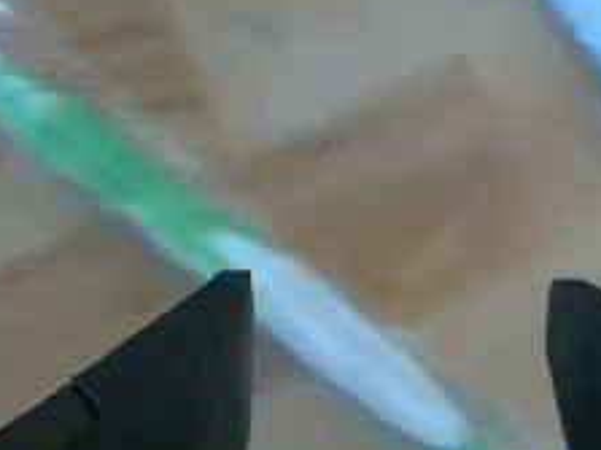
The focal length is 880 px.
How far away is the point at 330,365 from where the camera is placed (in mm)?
171

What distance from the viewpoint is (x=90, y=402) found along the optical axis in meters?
0.073

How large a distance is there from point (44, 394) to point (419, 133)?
0.085 m

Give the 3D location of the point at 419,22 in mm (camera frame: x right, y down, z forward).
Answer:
(23, -38, 163)

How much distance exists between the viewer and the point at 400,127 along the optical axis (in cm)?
16.6

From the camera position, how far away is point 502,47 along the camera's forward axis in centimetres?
16.6

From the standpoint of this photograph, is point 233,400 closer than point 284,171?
Yes

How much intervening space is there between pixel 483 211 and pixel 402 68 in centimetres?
3.2

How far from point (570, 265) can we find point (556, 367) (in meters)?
0.075

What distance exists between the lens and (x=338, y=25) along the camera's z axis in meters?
0.161

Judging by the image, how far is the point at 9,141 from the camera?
6.10 inches

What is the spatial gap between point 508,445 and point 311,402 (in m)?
0.042

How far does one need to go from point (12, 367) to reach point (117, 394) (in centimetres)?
9.5

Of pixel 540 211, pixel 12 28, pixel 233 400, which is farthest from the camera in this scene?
pixel 540 211

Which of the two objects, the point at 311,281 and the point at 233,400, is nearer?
the point at 233,400

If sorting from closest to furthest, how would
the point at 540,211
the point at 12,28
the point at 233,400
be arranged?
the point at 233,400
the point at 12,28
the point at 540,211

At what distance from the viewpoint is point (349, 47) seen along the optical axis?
16.2cm

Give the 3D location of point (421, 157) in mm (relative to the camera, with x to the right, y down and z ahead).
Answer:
(23, -13, 167)

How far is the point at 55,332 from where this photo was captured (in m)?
0.162

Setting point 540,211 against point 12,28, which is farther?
point 540,211

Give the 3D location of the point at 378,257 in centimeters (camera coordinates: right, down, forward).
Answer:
(1.5, 0.6, 16.9)

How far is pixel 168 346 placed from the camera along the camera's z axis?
0.086 m
